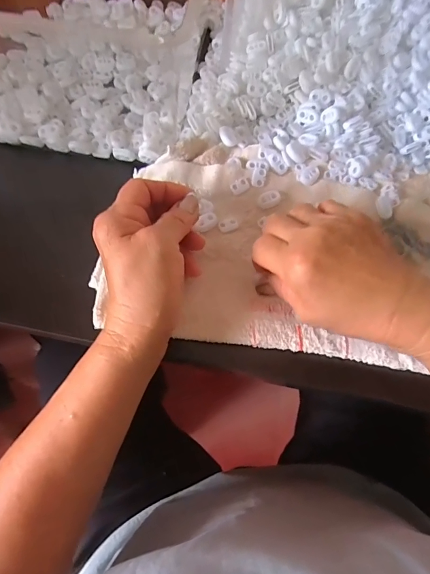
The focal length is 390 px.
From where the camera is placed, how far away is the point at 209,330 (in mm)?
311

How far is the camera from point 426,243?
0.354 m

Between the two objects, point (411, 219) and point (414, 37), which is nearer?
point (411, 219)

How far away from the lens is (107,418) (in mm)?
259

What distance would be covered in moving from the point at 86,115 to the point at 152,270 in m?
0.242

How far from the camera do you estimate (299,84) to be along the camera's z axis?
0.408m

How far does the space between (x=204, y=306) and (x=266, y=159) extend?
0.163m

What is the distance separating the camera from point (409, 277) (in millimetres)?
255

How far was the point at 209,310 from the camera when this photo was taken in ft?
1.031

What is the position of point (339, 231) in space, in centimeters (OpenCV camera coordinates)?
(8.3, -3.7, 25.8)

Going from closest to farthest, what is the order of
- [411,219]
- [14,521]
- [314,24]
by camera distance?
1. [14,521]
2. [411,219]
3. [314,24]

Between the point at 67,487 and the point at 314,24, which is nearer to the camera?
the point at 67,487

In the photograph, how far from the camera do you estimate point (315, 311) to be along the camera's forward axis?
25.9 cm

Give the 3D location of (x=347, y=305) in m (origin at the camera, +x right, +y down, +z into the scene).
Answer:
(0.086, 0.012, 0.249)

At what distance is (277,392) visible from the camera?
2.972ft

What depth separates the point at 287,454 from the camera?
564mm

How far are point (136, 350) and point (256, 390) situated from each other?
0.702m

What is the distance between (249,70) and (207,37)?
0.124 m

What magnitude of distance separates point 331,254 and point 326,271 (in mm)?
12

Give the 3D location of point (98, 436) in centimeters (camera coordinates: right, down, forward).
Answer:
(-7.8, 10.1, 26.0)

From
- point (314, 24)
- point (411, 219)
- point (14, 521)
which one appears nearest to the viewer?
point (14, 521)

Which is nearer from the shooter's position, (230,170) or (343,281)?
(343,281)

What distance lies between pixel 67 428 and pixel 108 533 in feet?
0.702
